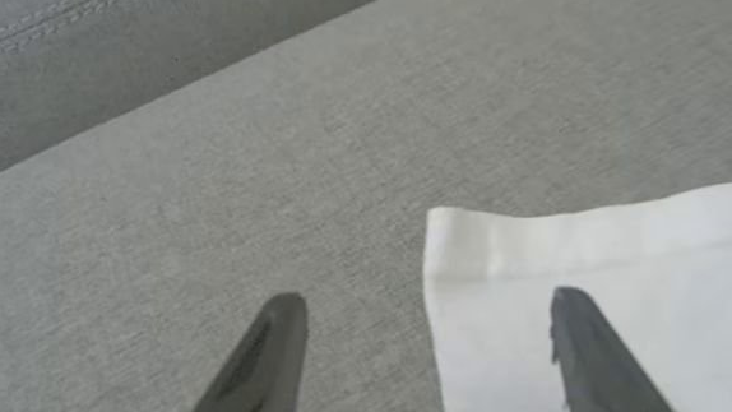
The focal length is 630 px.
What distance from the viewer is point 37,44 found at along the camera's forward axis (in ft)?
1.042

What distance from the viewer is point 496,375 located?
14.2 centimetres

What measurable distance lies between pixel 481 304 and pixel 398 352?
24 mm

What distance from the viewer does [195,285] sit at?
17.3 centimetres

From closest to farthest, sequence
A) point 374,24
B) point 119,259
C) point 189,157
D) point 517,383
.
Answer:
point 517,383, point 119,259, point 189,157, point 374,24

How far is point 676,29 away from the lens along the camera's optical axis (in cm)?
19.8

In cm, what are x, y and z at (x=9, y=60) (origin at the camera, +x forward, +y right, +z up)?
(31.6, -16.9, 6.9)

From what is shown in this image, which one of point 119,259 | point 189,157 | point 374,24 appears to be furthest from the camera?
point 374,24

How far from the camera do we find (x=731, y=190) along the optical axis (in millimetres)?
158

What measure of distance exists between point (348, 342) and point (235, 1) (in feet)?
0.790

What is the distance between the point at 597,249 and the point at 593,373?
3.20 inches

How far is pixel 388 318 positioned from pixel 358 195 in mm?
40

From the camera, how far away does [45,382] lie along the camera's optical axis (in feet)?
0.543

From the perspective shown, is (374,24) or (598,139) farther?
(374,24)

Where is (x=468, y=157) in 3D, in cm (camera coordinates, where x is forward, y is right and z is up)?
(18.2, 3.0, 1.4)

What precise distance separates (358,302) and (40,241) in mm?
105

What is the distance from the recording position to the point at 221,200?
0.192 metres

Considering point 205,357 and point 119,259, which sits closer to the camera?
point 205,357

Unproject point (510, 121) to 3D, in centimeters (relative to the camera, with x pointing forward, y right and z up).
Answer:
(18.8, 4.4, 2.5)

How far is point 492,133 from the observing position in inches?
7.34

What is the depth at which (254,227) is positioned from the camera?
18.2cm

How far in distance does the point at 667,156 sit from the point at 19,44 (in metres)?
0.295
